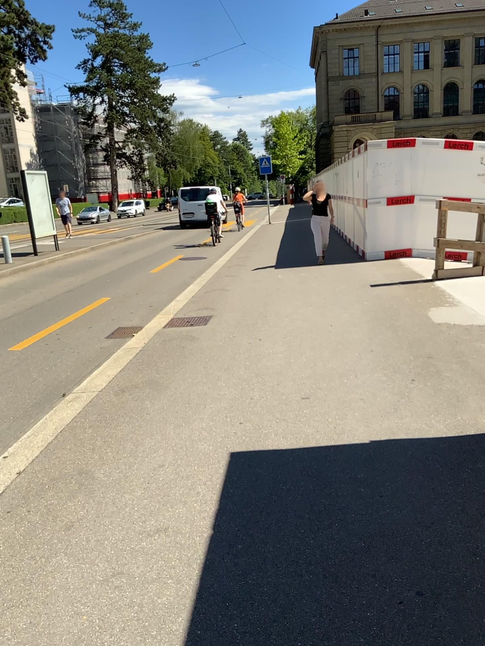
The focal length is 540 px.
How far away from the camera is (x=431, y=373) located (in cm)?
395

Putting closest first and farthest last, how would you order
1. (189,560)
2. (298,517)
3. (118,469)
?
(189,560), (298,517), (118,469)

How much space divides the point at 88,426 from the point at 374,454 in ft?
6.03

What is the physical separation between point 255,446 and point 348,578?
1.15m

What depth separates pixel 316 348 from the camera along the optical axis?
4.81 m

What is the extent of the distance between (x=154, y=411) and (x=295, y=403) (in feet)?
3.20

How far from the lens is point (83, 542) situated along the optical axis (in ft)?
7.73

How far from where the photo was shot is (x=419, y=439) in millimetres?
3014

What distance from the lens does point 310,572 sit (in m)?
2.06

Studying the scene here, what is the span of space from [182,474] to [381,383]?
67.0 inches

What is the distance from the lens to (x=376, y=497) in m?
2.52

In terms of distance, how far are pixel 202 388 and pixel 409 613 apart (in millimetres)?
2451

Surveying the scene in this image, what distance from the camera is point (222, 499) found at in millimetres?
2586

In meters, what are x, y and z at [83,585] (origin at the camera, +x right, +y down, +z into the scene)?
(-0.62, 1.03, 2.09)

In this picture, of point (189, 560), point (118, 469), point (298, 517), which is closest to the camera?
point (189, 560)

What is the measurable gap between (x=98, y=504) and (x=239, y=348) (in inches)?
98.5

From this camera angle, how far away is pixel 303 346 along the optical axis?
4914 millimetres

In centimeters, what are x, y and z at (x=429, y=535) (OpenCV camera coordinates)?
(77, 88, 222)

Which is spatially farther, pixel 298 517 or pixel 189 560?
pixel 298 517

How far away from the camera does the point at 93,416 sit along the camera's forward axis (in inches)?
146

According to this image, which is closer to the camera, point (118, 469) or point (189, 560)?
point (189, 560)

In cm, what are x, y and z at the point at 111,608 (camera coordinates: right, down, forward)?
(-48, 105, 197)
